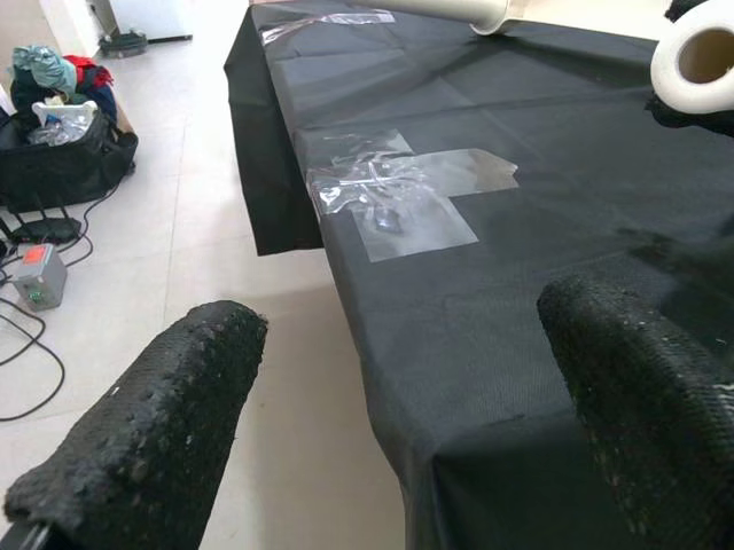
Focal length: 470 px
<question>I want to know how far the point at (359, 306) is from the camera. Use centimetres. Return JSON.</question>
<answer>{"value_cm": 20.4}</answer>
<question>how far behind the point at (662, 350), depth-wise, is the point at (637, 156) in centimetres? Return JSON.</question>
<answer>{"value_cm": 22.7}</answer>
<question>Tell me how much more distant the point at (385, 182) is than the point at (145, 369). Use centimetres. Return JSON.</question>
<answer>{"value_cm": 21.4}</answer>
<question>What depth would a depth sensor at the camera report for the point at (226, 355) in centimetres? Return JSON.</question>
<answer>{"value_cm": 8.3}</answer>
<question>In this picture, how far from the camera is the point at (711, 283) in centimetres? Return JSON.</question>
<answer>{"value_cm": 20.2}</answer>
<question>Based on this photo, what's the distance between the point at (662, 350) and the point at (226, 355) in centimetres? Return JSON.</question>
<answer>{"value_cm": 7.0}</answer>
